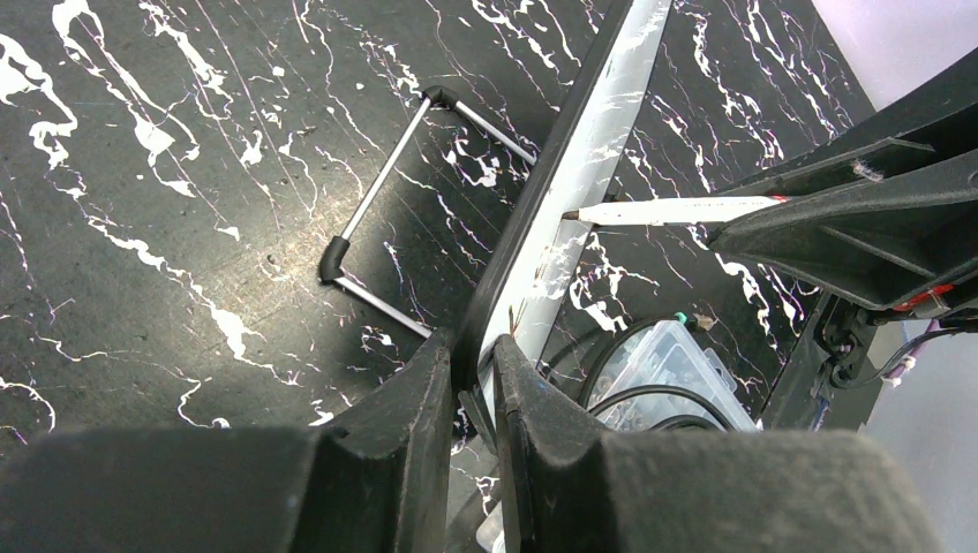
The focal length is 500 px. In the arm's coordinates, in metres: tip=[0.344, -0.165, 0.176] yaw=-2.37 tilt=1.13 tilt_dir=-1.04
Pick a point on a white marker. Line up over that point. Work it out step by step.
White marker: pixel (674, 210)
Where the gripper would land: (349, 359)
Gap right in the picture: about 0.076 m
Gap up in the picture: about 0.050 m
Picture right, in the arm's axes = (cos(yaw), sin(yaw)) = (cos(-2.37), sin(-2.37)) = (-0.717, -0.697)
Picture up, in the arm's axes = (-sin(yaw), cos(yaw)) = (0.697, -0.717)
Move = gap right * picture right + gap up * picture up = 0.076 * (-0.717, -0.697) + 0.050 * (0.697, -0.717) = (-0.020, -0.089) m
New position = tip + move = (0.344, -0.165) + (-0.020, -0.089) = (0.324, -0.254) m
Length of the move = sqrt((-0.020)^2 + (-0.089)^2) = 0.091 m
Already lined up (within 0.02 m)? 0.091 >= 0.02, so no
